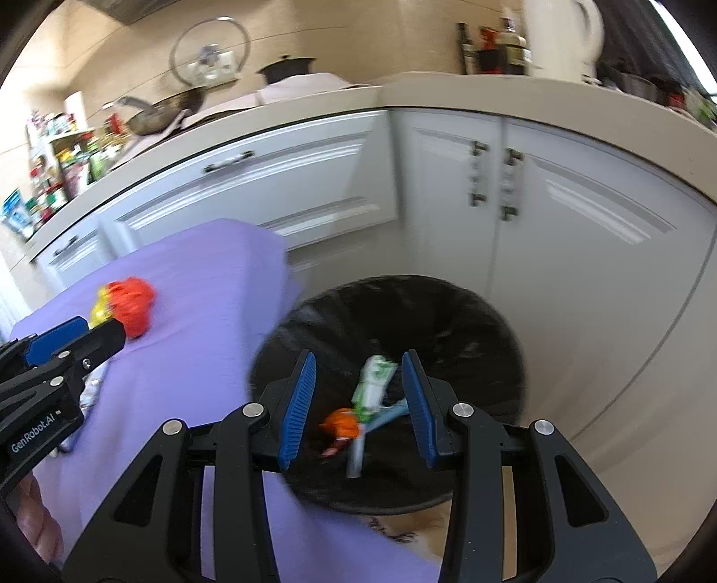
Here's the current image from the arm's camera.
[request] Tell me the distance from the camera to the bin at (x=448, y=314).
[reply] about 31.6 cm
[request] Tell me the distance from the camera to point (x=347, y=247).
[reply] about 81.4 cm
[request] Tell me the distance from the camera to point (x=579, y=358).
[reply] about 31.5 cm
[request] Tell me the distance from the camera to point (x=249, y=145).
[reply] about 51.3 cm
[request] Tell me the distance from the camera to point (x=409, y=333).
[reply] about 36.0 cm
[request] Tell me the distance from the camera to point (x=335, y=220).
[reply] about 69.9 cm
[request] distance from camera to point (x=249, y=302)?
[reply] about 25.5 cm
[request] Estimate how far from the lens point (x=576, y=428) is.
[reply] about 32.6 cm
